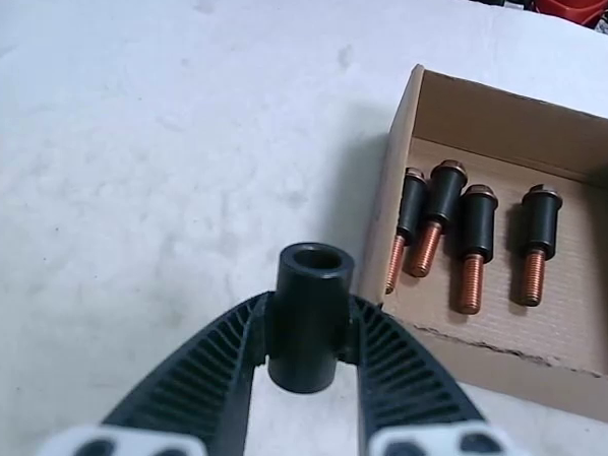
Guess how far the surface at (422, 149) is from the lens.

27.7 cm

Estimate the real-world distance between the black sleeve at pixel (312, 308) and the cardboard box at pixel (515, 372).

10.8 cm

What's the range from the camera to the black sleeve at pixel (312, 308)?

11.8 cm

Kindly provide the distance between the surface at (311, 361) and the surface at (436, 104).

18.8 cm

